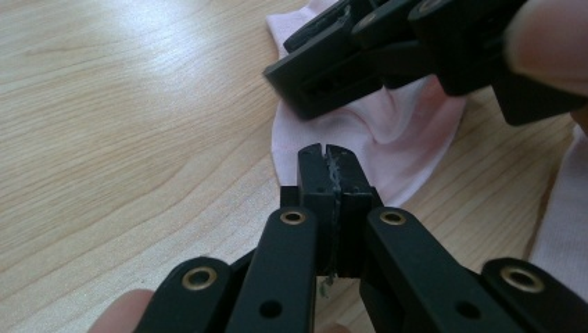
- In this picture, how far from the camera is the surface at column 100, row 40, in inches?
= 5.8
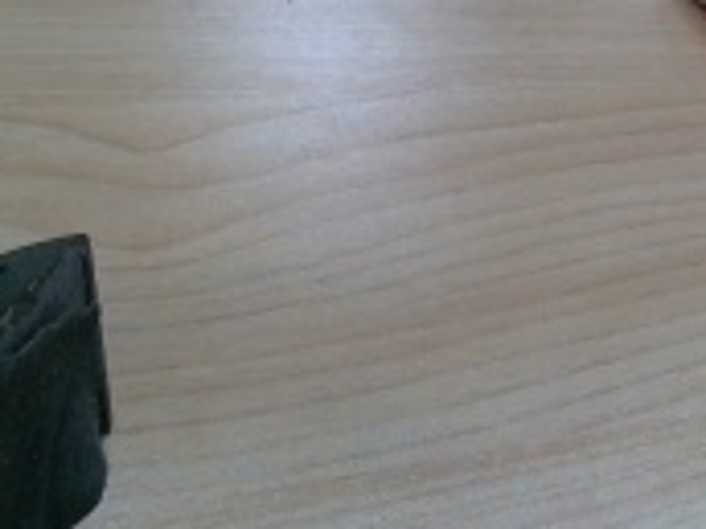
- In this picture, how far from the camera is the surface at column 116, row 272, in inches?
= 5.8
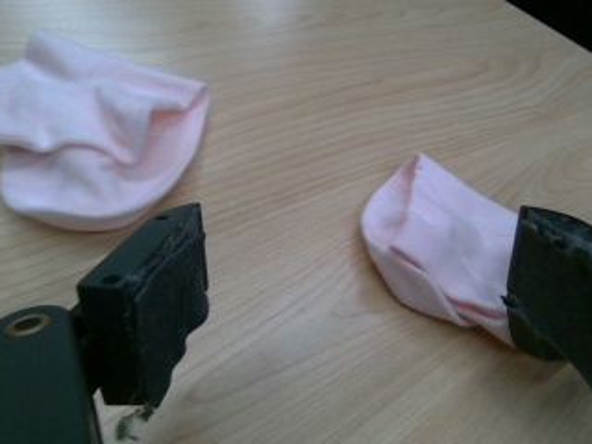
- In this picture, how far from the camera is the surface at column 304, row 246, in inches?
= 6.8
